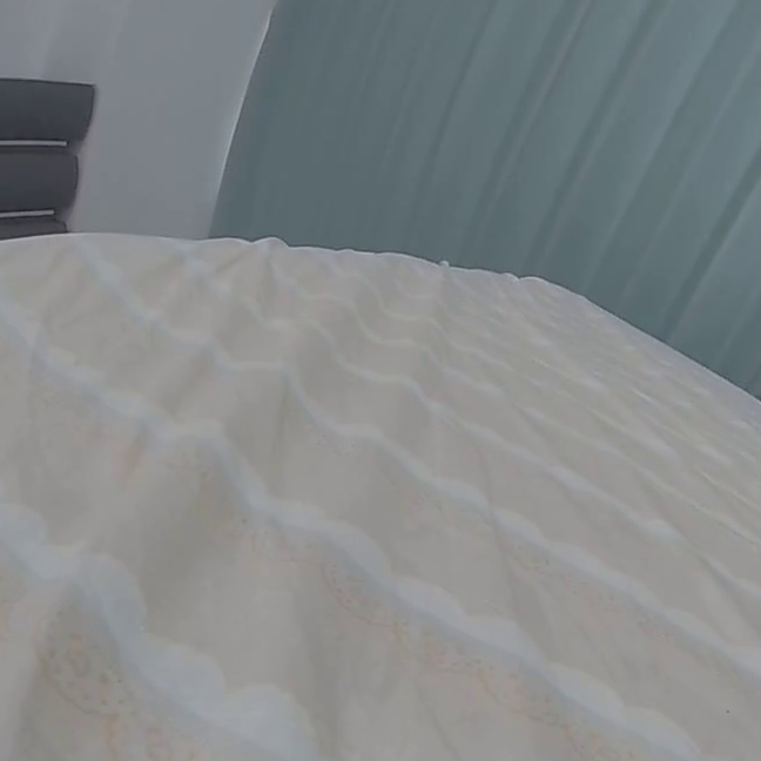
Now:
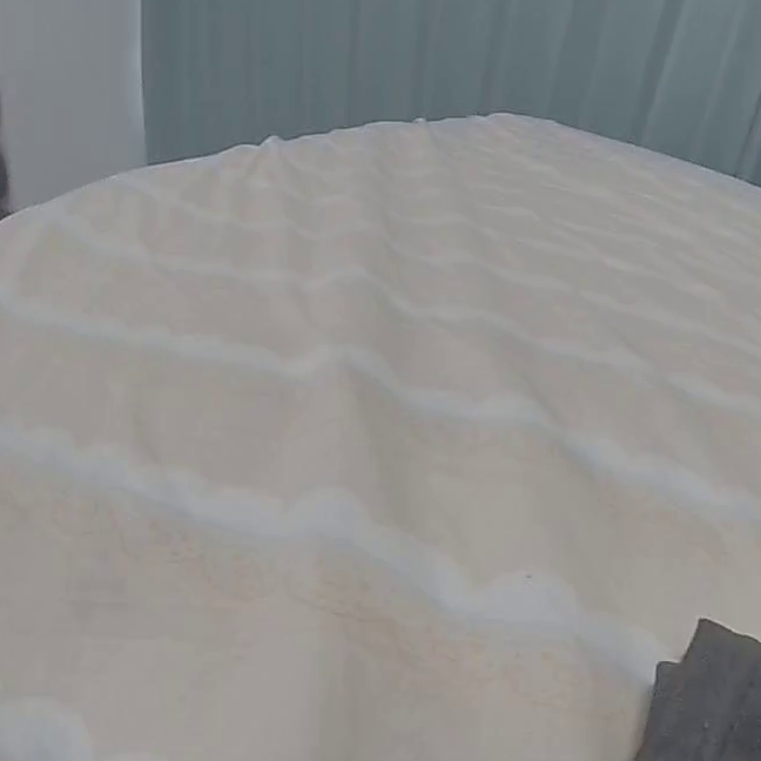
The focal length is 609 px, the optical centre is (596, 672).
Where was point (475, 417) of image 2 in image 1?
[215, 714]
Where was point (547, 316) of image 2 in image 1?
[431, 540]
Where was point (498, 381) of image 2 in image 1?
[292, 646]
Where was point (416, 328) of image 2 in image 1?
[238, 531]
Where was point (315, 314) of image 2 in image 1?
[134, 479]
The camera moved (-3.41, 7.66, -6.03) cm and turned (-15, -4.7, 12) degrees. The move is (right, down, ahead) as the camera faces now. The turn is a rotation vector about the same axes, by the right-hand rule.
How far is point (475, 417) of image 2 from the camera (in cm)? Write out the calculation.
Match in image 1: (215, 714)
Lens distortion: too large to triangulate
Depth by eye ≈ 18.9 cm
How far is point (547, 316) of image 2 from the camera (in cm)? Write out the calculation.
Match in image 1: (431, 540)
Lens distortion: too large to triangulate
Depth by eye ≈ 26.0 cm
